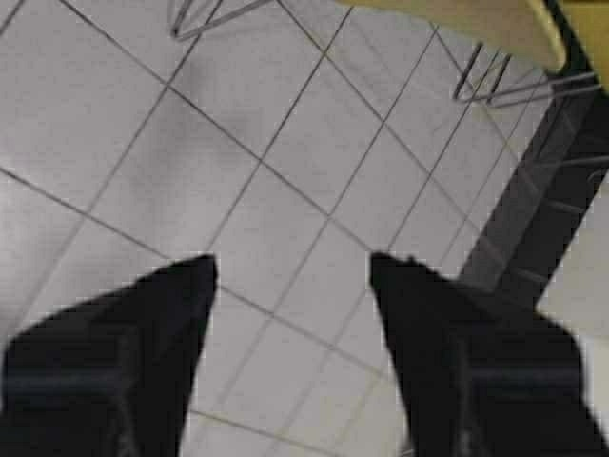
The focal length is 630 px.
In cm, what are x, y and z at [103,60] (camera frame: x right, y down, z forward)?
(-35.7, -32.8, 111.5)

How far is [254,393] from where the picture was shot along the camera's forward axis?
160.3 centimetres

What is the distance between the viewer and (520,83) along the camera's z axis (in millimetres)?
1920

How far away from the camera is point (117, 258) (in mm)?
1242

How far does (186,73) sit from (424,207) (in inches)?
33.28

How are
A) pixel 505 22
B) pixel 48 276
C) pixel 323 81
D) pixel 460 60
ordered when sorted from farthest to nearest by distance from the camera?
pixel 460 60 > pixel 323 81 > pixel 48 276 > pixel 505 22

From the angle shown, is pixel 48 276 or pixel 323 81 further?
pixel 323 81

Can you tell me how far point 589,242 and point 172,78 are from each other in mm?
1182

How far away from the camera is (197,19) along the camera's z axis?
47.81 inches

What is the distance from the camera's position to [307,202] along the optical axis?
4.986 feet

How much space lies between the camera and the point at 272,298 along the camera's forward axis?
5.057 ft

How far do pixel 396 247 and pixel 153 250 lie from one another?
29.48 inches

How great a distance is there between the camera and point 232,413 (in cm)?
157.6

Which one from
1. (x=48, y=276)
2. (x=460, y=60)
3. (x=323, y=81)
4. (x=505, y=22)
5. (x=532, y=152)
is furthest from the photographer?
(x=532, y=152)

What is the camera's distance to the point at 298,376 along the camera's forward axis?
1.690 m

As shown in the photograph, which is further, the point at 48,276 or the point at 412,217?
the point at 412,217

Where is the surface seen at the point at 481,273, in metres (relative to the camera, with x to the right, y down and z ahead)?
(0.557, 0.087, 2.004)

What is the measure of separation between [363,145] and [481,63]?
0.488 m

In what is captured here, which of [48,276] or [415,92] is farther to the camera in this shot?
[415,92]

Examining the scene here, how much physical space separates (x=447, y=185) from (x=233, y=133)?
76.6 cm

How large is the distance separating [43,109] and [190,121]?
0.285 m

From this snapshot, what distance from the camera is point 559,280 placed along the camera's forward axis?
5.608 feet

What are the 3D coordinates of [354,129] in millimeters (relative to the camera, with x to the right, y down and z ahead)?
(118, -285, 1546)
